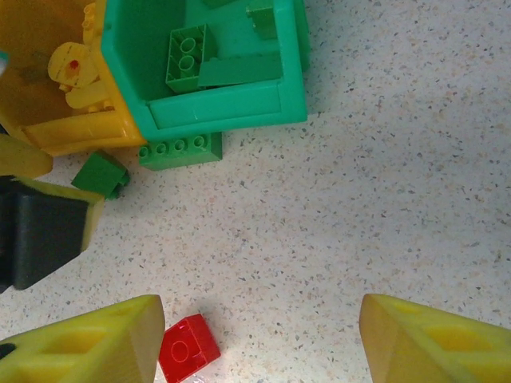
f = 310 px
Horizontal move in the image needed to bring the green lego at (104, 175) to the red lego at (188, 345): right.
the on-screen vertical direction for getting the red lego at (188, 345) to the green lego at (104, 175) is up
